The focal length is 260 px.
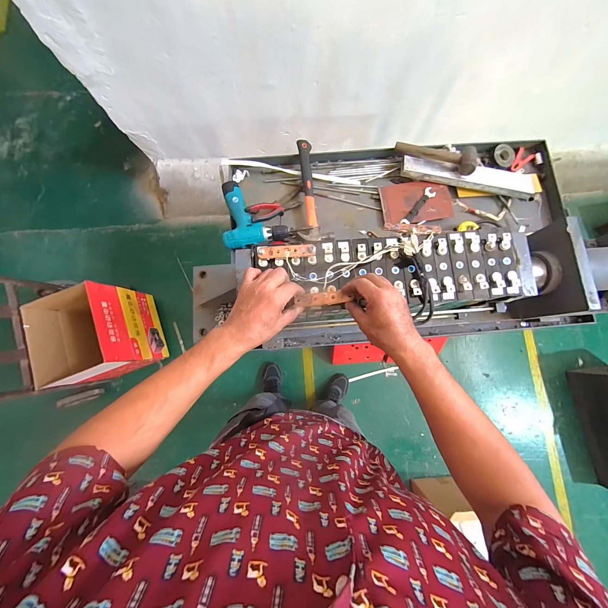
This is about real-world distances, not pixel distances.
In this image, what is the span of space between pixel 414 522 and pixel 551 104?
68.19 inches

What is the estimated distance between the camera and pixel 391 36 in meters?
0.89

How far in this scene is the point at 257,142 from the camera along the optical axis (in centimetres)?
128.1

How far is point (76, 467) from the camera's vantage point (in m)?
0.24

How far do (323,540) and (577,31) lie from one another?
1.62 metres

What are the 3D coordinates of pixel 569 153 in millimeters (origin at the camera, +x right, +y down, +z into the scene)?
(1431, -814, 1400)

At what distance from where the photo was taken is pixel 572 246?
532 millimetres

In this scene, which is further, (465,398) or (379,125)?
(379,125)

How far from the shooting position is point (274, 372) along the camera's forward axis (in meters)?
1.36

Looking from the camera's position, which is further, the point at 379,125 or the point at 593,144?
the point at 593,144

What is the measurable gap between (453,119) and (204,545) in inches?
64.91

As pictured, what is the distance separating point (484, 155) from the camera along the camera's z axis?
84.3cm

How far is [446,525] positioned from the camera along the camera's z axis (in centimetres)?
24.5

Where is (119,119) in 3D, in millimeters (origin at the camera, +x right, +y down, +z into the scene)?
(-814, -816, 1147)

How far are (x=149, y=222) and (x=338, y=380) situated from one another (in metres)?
1.41

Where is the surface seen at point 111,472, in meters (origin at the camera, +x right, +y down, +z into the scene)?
(-0.195, 0.171, 0.263)

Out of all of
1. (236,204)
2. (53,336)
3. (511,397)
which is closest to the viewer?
(236,204)

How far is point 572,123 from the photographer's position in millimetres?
1232

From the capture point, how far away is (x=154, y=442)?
318mm

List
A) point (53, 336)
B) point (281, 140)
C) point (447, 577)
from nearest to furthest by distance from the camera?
point (447, 577)
point (53, 336)
point (281, 140)

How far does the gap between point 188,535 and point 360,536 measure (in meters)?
0.13

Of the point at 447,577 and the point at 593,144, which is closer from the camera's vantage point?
the point at 447,577

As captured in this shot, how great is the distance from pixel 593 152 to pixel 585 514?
75.59 inches
